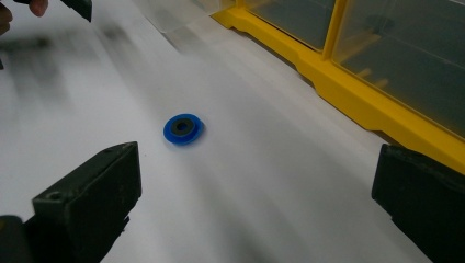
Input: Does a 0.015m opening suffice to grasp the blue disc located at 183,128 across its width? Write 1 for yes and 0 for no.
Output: 0
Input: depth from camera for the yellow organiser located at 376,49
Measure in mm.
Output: 160mm.
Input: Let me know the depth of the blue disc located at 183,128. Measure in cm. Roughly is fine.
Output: 19cm.
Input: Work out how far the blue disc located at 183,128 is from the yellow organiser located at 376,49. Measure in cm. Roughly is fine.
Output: 15cm.
